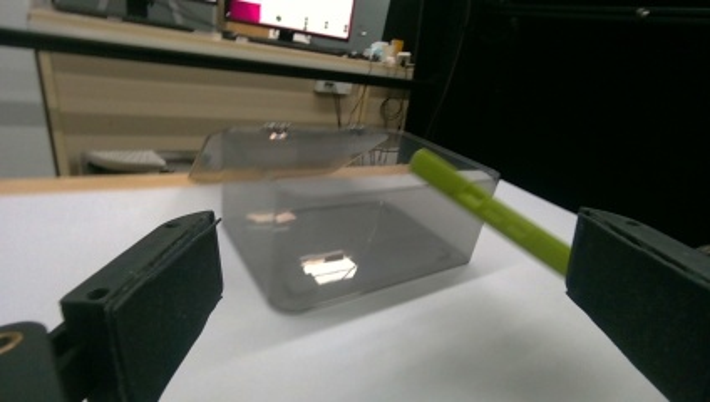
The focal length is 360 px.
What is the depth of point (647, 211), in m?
1.108
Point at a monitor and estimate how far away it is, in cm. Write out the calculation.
Pixel: (308, 17)
Opposite edges: (230, 20), (350, 20)
Size in pixels = 350 - 230 = 120 px
Physical size ~ 57.5 cm
Depth = focal length * physical size / size in pixels = 360 * 57.5 / 120 = 172.5 cm
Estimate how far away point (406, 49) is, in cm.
199.9
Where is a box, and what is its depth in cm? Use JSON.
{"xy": [340, 226], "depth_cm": 25.5}
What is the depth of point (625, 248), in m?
0.075
